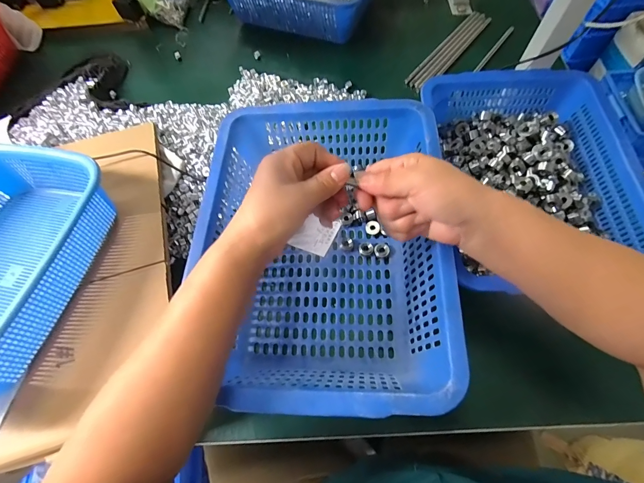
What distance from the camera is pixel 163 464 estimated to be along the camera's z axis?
22.1 cm

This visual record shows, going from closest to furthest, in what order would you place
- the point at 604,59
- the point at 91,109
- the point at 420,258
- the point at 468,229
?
the point at 468,229 < the point at 420,258 < the point at 91,109 < the point at 604,59

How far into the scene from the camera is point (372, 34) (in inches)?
26.70

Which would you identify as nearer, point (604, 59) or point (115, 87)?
point (115, 87)

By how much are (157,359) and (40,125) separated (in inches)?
22.68

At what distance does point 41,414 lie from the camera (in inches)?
12.85

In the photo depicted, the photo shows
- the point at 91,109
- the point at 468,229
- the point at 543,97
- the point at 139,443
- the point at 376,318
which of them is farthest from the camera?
the point at 91,109

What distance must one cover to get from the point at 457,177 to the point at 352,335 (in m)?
0.227

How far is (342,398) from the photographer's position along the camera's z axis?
0.272m

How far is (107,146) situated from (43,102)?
0.209m

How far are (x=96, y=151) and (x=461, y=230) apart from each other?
549mm

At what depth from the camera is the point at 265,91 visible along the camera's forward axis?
57.1 centimetres

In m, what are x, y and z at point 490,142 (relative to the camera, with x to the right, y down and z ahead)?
(0.218, -0.128, 0.413)

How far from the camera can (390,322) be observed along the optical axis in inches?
15.63

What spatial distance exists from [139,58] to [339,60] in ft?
1.555

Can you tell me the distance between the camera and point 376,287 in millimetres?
421

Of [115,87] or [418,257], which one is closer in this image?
[418,257]

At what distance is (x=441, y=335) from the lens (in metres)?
0.289

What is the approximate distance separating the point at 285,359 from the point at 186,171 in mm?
312

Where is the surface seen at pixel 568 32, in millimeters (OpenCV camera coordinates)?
(305, -259, 395)

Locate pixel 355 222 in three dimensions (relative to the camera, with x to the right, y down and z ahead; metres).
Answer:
(0.049, -0.028, 0.460)

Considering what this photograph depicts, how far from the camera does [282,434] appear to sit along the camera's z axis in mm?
361

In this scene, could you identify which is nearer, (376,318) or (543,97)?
(376,318)
